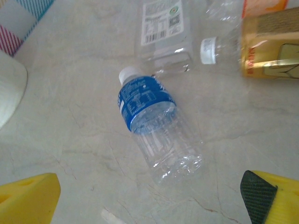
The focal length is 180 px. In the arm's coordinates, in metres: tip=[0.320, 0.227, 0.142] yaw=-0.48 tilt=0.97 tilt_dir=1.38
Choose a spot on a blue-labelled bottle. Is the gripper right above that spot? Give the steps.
Blue-labelled bottle: pixel (152, 123)
Where the gripper would land: (196, 192)
Offset right in the picture ≈ -0.038 m
Offset up in the picture ≈ 0.076 m
Picture right, in the arm's axes = (cos(yaw), sin(yaw)) = (cos(-0.48), sin(-0.48)) = (0.887, -0.462)
Picture up, in the arm's axes = (-sin(yaw), cos(yaw)) = (0.462, 0.887)
Move = offset right · picture right + offset up · picture up = -0.038 · (0.887, -0.462) + 0.076 · (0.462, 0.887) = (0.001, 0.085) m
Target = tip + move = (0.320, 0.227) + (0.001, 0.085) = (0.321, 0.312) m
Distance to move = √(0.001² + 0.085²) = 0.085 m
Lined up (within 0.02 m)? 0.085 ≥ 0.02, so no
